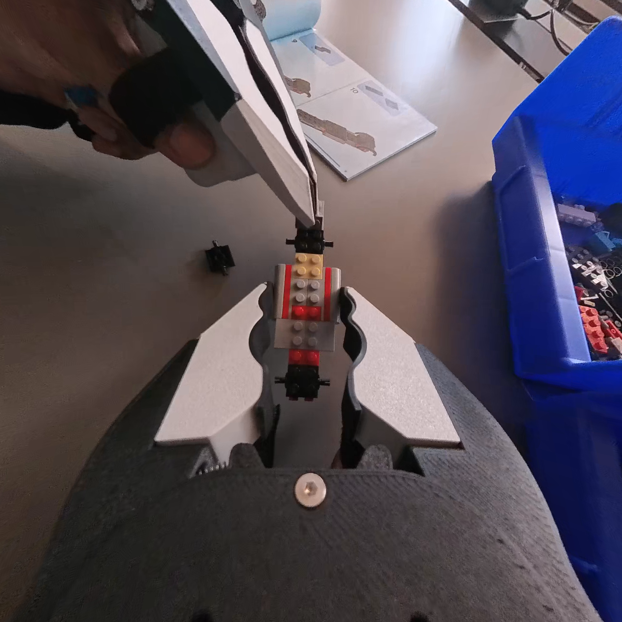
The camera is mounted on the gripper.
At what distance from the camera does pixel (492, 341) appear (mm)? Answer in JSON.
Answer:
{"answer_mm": 182}
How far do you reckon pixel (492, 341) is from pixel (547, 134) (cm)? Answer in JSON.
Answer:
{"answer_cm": 17.4}
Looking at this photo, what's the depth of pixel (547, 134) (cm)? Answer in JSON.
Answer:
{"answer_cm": 20.6}
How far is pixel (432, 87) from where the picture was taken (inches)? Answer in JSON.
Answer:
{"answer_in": 11.4}
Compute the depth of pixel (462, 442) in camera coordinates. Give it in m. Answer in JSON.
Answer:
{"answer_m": 0.064}
